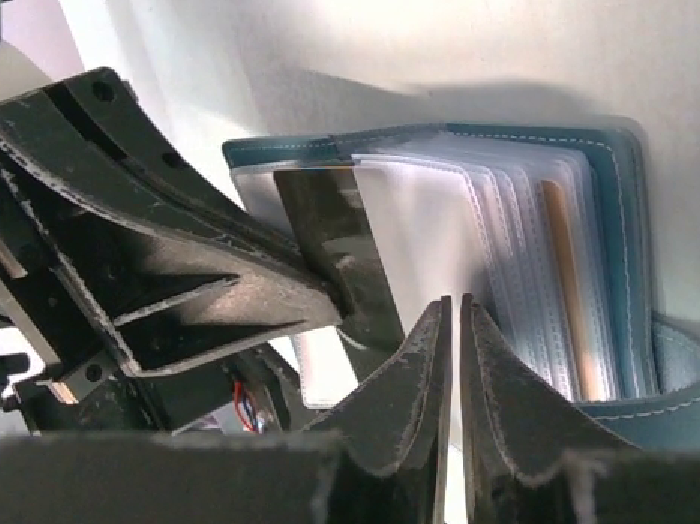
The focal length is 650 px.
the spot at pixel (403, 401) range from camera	9 centimeters.
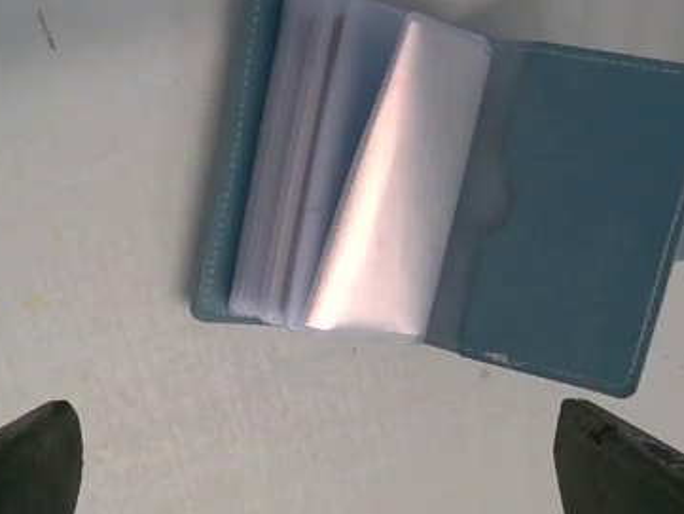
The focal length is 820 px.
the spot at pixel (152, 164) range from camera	24 centimeters.
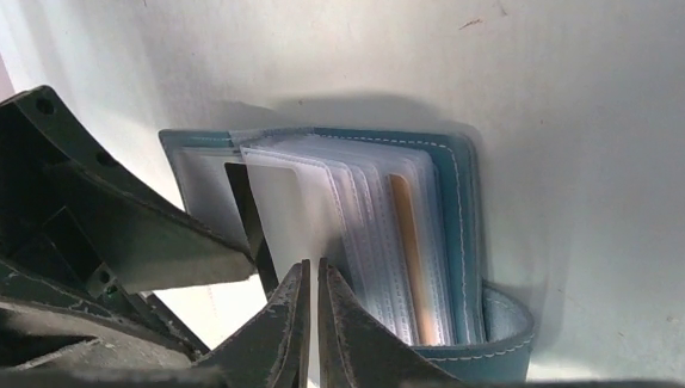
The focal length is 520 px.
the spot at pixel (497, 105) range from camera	11 centimeters.
